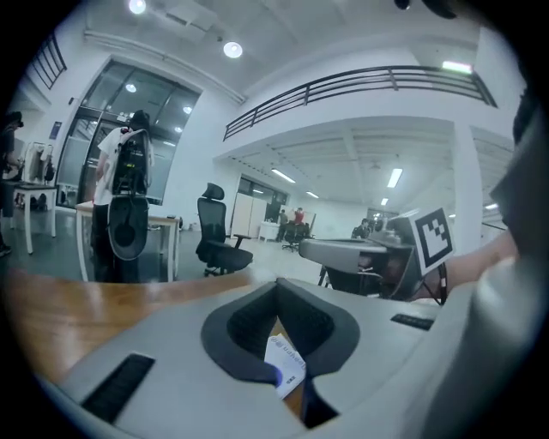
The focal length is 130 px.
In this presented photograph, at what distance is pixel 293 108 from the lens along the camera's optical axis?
70.14 inches

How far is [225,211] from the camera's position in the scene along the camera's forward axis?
1.58 m

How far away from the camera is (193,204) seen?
3392 millimetres

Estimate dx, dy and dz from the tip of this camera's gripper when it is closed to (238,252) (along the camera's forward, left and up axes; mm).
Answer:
(1330, 442, -342)

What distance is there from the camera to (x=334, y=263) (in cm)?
13.5

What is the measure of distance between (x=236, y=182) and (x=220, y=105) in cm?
258.9

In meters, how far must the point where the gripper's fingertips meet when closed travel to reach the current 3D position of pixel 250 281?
0.43

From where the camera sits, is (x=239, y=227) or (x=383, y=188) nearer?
(x=383, y=188)

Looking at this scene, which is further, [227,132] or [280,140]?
[227,132]

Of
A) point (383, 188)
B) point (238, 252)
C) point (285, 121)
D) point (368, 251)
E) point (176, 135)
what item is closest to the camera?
point (368, 251)

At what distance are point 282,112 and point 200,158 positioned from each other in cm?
265.2

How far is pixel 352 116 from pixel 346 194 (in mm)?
3803

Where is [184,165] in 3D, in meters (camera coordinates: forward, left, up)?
(2.972, 2.510, 1.470)

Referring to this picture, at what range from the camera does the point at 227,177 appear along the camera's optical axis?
402.9 cm

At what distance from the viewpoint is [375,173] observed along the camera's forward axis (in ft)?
8.61

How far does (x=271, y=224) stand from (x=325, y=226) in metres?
2.20

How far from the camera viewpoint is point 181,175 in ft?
9.81

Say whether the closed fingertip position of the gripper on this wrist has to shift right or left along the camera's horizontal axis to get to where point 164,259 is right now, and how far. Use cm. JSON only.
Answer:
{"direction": "left", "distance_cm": 160.4}

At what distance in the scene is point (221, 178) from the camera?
3.89 m

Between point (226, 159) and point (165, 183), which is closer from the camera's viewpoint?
point (165, 183)

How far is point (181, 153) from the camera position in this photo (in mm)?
2844

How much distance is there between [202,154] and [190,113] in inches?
50.65

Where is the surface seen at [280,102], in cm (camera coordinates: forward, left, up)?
(211.9, -11.1, 237.8)

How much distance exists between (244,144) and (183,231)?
275.3 centimetres

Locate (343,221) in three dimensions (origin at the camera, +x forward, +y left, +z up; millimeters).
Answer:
(4705, -2654, -125)

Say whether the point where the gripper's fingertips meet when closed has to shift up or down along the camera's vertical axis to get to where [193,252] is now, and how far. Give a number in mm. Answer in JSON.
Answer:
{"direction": "down", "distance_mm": 573}

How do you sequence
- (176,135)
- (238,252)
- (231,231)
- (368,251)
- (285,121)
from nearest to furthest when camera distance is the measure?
(368,251) < (238,252) < (285,121) < (176,135) < (231,231)
